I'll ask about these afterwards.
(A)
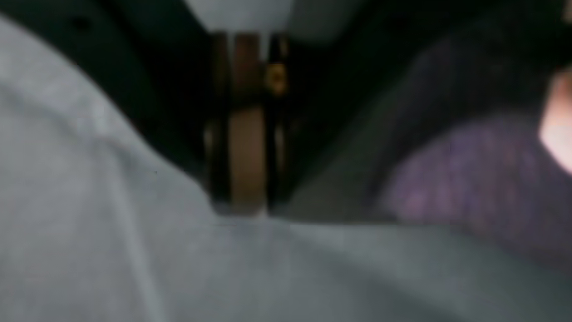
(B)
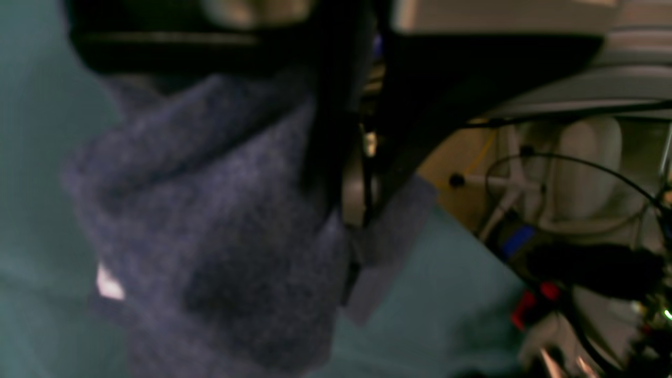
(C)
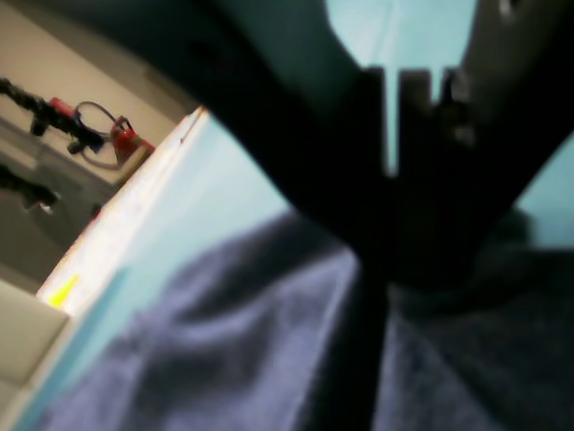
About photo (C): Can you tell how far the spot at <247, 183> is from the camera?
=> Roughly 438 millimetres from the viewpoint.
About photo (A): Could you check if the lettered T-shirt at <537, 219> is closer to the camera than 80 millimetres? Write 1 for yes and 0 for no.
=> 0
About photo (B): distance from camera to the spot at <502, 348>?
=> It's 444 millimetres away.
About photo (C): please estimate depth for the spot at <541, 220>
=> Depth: 131 millimetres.
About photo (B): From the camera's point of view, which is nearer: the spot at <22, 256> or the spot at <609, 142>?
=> the spot at <22, 256>
